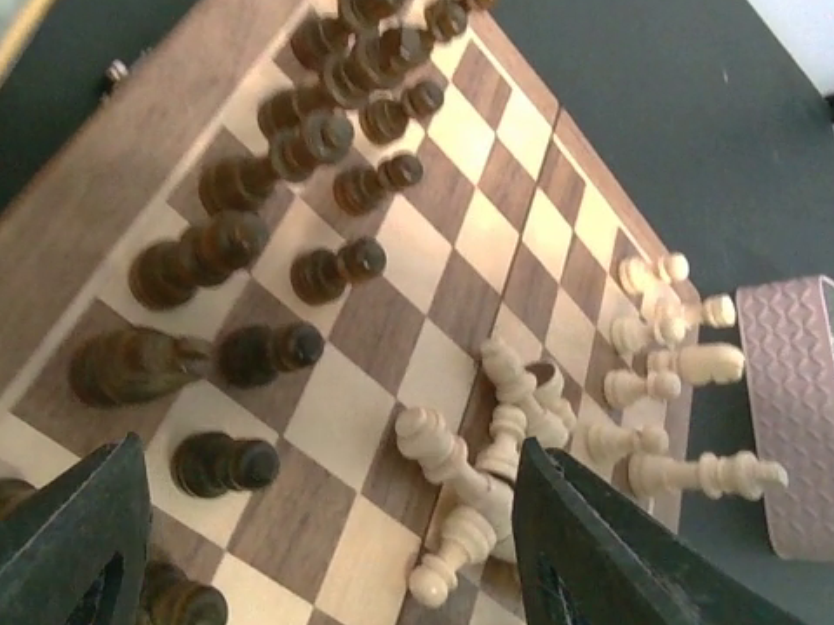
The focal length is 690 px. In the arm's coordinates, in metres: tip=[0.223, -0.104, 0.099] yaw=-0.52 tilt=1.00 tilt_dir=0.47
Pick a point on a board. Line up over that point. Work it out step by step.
Board: at (507, 242)
Where the gripper would land: (118, 480)
Gap right in the picture ~ 0.143 m
Gap up in the picture ~ 0.088 m
Picture right, in the arm's axes = (cos(yaw), sin(yaw)) = (cos(-0.52), sin(-0.52)) = (0.868, -0.497)
Picture up, in the arm's axes = (-sin(yaw), cos(yaw)) = (0.497, 0.868)
Move = gap right * picture right + gap up * picture up = 0.143 * (0.868, -0.497) + 0.088 * (0.497, 0.868) = (0.168, 0.005) m
Goal = tip + move = (0.223, -0.104) + (0.168, 0.005) = (0.391, -0.099) m
Length of the move = sqrt(0.168**2 + 0.005**2) = 0.168 m
Lined up before moving (within 0.02 m)? 0.168 >= 0.02, so no
